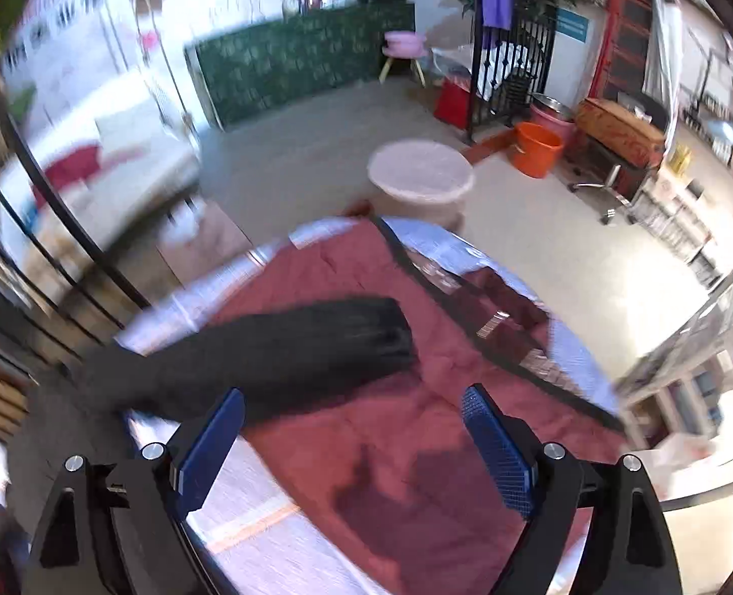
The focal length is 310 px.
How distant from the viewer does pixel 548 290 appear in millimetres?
1156

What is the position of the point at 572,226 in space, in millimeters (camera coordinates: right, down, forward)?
(1119, -388, 1375)

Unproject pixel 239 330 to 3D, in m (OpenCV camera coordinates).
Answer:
(-0.127, 0.033, 0.293)

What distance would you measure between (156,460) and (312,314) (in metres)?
0.24

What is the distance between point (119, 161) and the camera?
1072mm

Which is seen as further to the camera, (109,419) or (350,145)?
(350,145)

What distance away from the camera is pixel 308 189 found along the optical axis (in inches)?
56.10

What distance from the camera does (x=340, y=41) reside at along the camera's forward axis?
71.20 inches

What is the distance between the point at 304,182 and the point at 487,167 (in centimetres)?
108.3

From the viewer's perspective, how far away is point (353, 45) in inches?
74.19

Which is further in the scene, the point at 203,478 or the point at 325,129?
the point at 325,129

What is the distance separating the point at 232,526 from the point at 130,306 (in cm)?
123.3

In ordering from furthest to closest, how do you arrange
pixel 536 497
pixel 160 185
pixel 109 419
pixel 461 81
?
1. pixel 461 81
2. pixel 160 185
3. pixel 109 419
4. pixel 536 497

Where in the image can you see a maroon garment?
[403, 429]

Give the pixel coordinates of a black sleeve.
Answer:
(277, 348)

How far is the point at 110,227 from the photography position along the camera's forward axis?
97.7 cm

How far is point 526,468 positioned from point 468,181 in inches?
35.17

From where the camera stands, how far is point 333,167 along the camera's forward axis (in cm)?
151.7

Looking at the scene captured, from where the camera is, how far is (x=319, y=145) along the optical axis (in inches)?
64.99
